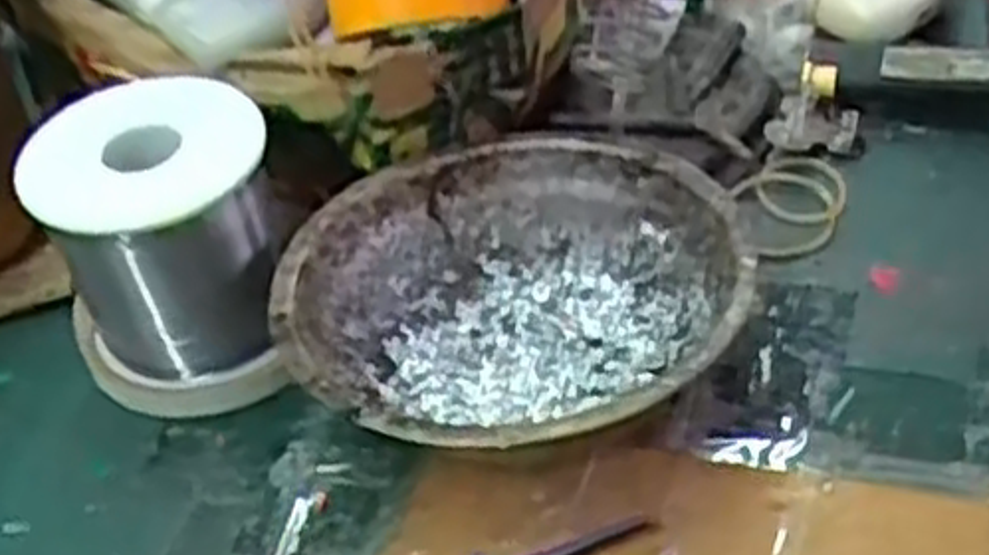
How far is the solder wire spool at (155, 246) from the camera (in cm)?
38.6
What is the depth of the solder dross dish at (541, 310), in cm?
37.2
